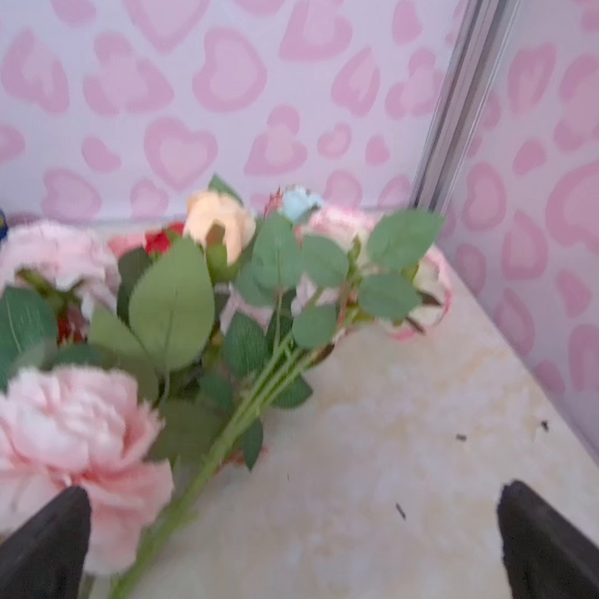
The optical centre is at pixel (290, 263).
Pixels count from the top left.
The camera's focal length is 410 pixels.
What is the position of the pale pink flower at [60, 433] in millimetres, measured from the camera along the axes x right, y down, z forward?
Answer: (-76, 49, 135)
